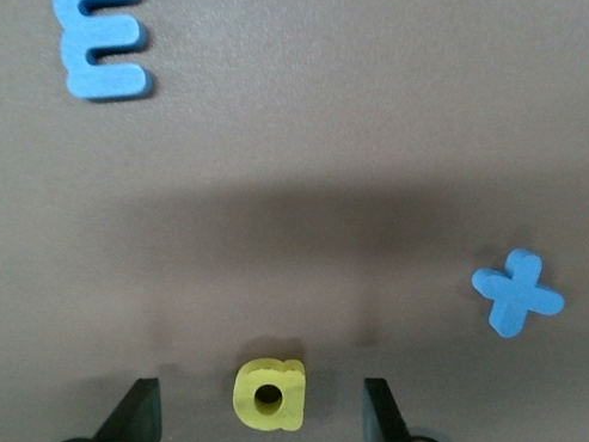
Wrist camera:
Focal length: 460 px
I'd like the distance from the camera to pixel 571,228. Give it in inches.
~6.2 inches.
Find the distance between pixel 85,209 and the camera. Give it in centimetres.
~15.2 centimetres.
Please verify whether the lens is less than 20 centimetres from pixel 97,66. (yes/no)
Yes.
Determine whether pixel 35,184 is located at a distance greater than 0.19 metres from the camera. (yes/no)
No.
